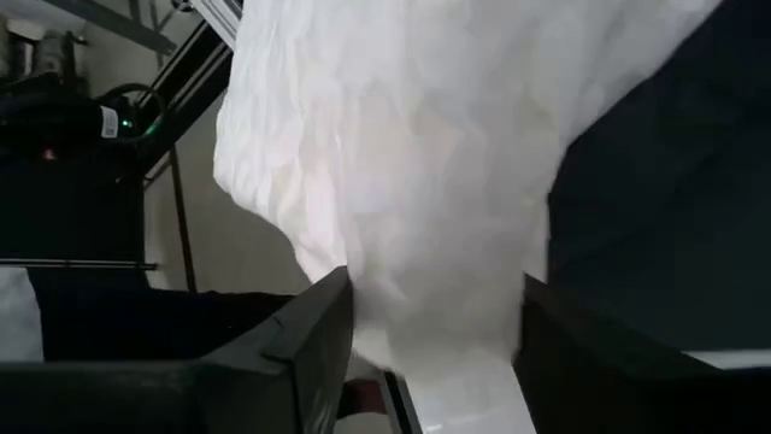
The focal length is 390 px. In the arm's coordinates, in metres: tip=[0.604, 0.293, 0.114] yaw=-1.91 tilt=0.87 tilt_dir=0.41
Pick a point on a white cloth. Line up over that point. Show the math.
White cloth: at (410, 181)
Where the gripper would land: (424, 284)
Offset right in the picture ≈ 0.007 m, after correcting for the viewing angle (in raw pixels, the point is left of the landing spot)
Offset up in the picture ≈ 0.025 m
Picture right, in the arm's axes = (cos(yaw), sin(yaw)) = (cos(-1.91), sin(-1.91)) = (-0.333, -0.943)
Picture up, in the arm's axes = (-sin(yaw), cos(yaw)) = (0.943, -0.333)
Move = offset right × picture right + offset up × picture up = 0.007 × (-0.333, -0.943) + 0.025 × (0.943, -0.333) = (0.021, -0.015) m
New position = tip + move = (0.604, 0.293) + (0.021, -0.015) = (0.625, 0.278) m
Distance to move = √(0.021² + (-0.015)²) = 0.026 m
Lined up before the move (within 0.02 m)? 0.026 ≥ 0.02, so no
